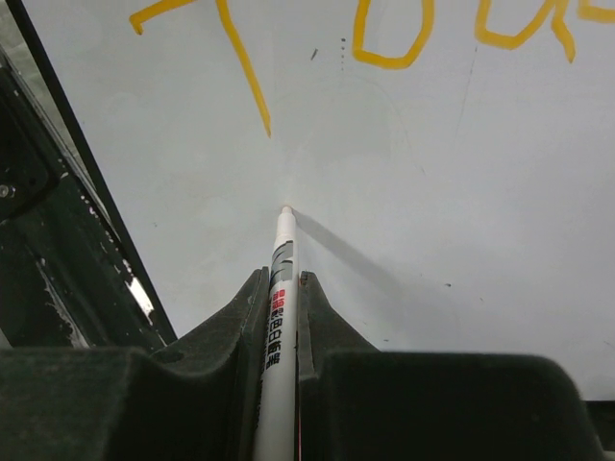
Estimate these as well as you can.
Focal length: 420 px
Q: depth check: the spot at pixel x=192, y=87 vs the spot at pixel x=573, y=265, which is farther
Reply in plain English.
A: The spot at pixel x=573, y=265, it's more distant.
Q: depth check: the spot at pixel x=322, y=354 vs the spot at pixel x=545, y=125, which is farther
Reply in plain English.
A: The spot at pixel x=545, y=125, it's more distant.
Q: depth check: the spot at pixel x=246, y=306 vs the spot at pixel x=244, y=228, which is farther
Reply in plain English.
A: The spot at pixel x=244, y=228, it's more distant.
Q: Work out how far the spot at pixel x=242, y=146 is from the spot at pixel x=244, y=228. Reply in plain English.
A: The distance is about 1.7 inches.
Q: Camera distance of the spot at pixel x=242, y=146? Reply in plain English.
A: I'd estimate 6.8 inches.
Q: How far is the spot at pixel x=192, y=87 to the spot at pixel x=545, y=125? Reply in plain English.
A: That's roughly 5.4 inches.
